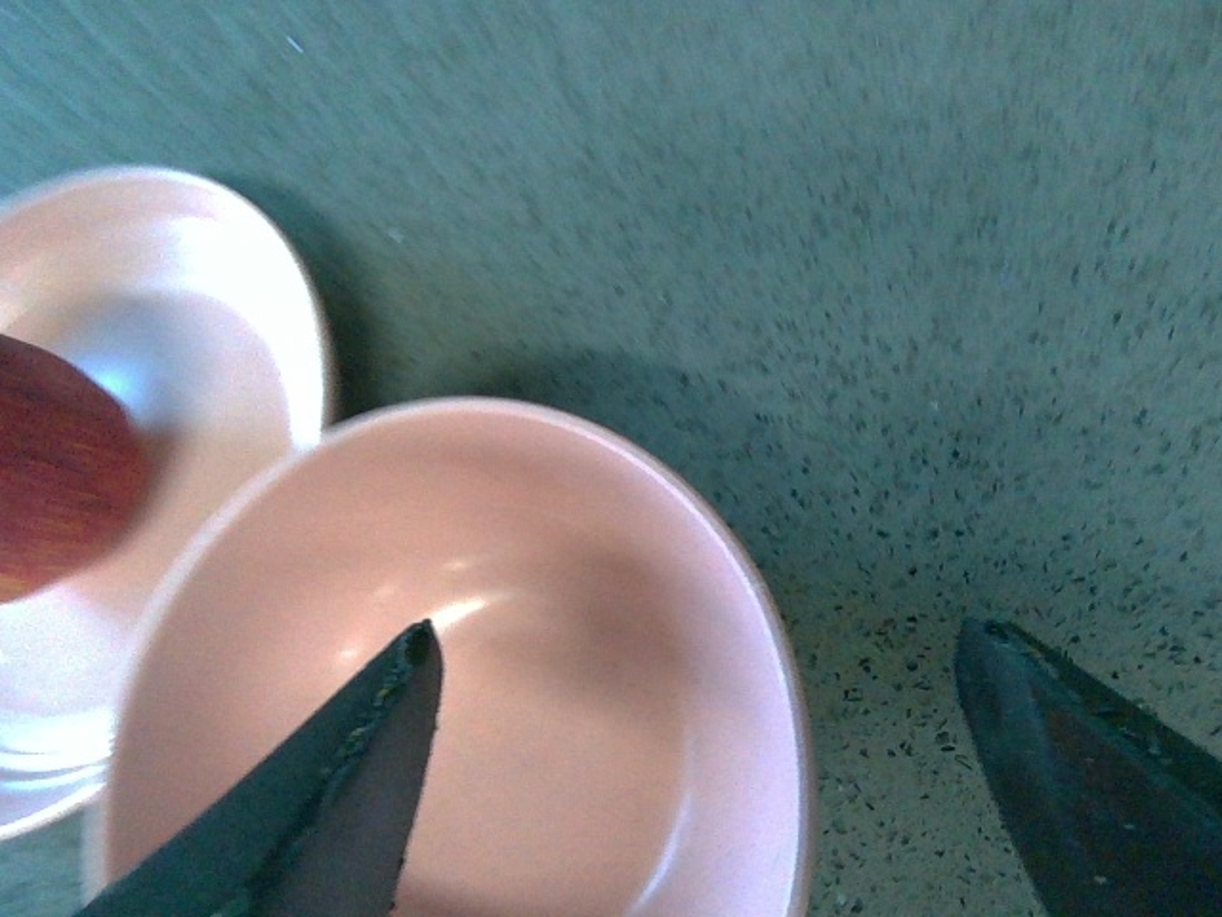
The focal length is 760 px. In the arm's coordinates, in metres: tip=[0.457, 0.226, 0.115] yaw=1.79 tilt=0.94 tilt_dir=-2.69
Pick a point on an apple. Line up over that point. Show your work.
Apple: at (60, 488)
Where the gripper would land: (750, 696)
Offset right in the picture ≈ -0.177 m
Offset up in the picture ≈ 0.052 m
Picture right, in the arm's axes = (cos(yaw), sin(yaw)) = (cos(1.79), sin(1.79)) = (-0.217, 0.976)
Picture up, in the arm's axes = (-sin(yaw), cos(yaw)) = (-0.976, -0.217)
Move = offset right × picture right + offset up × picture up = -0.177 × (-0.217, 0.976) + 0.052 × (-0.976, -0.217) = (-0.012, -0.184) m
Goal = tip + move = (0.457, 0.226) + (-0.012, -0.184) = (0.445, 0.042) m
Distance to move = √((-0.012)² + (-0.184)²) = 0.184 m
Already lined up (within 0.02 m)? 0.184 ≥ 0.02, so no
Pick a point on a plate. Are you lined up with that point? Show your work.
Plate: at (170, 306)
Where the gripper would land: (750, 696)
Offset right in the picture ≈ -0.186 m
Offset up in the picture ≈ 0.126 m
Picture right, in the arm's axes = (cos(yaw), sin(yaw)) = (cos(1.79), sin(1.79)) = (-0.217, 0.976)
Picture up, in the arm's axes = (-sin(yaw), cos(yaw)) = (-0.976, -0.217)
Move = offset right × picture right + offset up × picture up = -0.186 × (-0.217, 0.976) + 0.126 × (-0.976, -0.217) = (-0.083, -0.209) m
Goal = tip + move = (0.457, 0.226) + (-0.083, -0.209) = (0.374, 0.017) m
Distance to move = √((-0.083)² + (-0.209)²) = 0.225 m
Lined up (within 0.02 m)? 0.225 ≥ 0.02, so no
